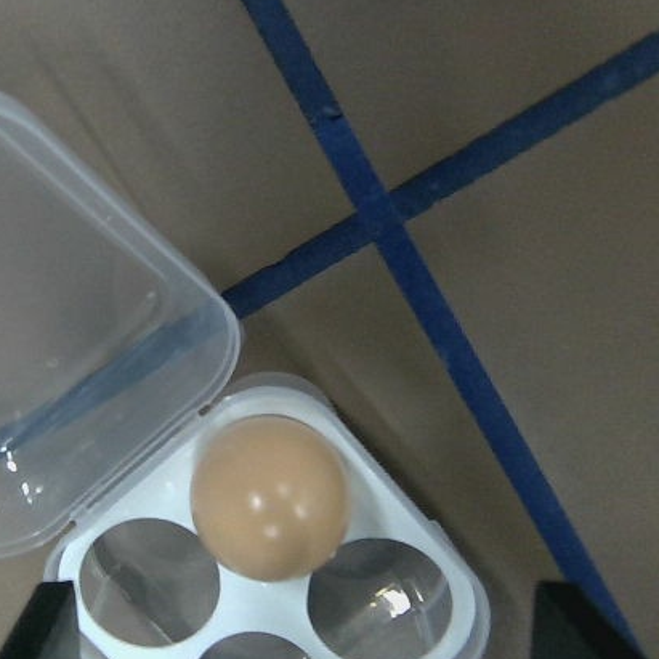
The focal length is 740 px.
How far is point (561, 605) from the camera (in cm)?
12.8
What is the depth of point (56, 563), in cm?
21.2
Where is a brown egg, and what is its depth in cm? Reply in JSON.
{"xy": [271, 510], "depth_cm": 18.0}
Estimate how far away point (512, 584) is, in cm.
23.8
